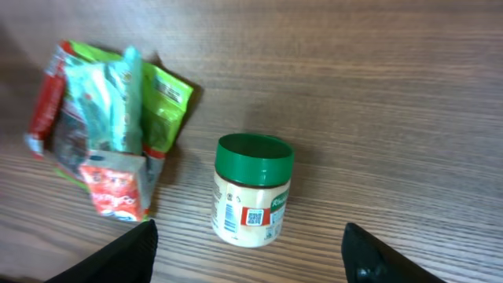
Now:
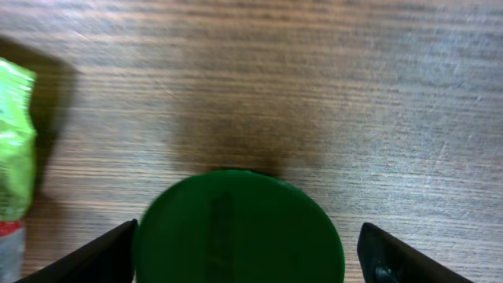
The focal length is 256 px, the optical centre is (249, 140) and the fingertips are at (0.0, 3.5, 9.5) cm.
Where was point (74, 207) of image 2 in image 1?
[187, 152]
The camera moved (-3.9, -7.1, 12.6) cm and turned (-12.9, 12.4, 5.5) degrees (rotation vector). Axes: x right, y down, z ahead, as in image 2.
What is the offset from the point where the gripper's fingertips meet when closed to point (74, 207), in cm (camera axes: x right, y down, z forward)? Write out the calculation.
In image 1: (187, 152)
Lens distortion: small
Without the rotation = (187, 152) rotated by (12.9, -12.4, -5.5) degrees = (121, 102)
Shift in y = 102 − 207 = -105 px
Pixels from centre = 102 − 140 = -38 px
Depth = (focal length × move down − pixels from centre × move ahead) ÷ shift = (256 × (-7.1) − (-38) × 12.6) ÷ (-105) = (-1817.6 − (-478.8)) ÷ (-105) = -1338.8 ÷ (-105) = 12.8 cm
Right of the camera ≈ -8.9 cm
Down from the camera ≈ 3.4 cm
From the fingertips = (right, down, depth) − fingertips = (-8.9, 3.4, 12.8) − (0.0, 3.5, 9.5) = (-8.9, -0.1, 3.3) cm
Between the fingers? no
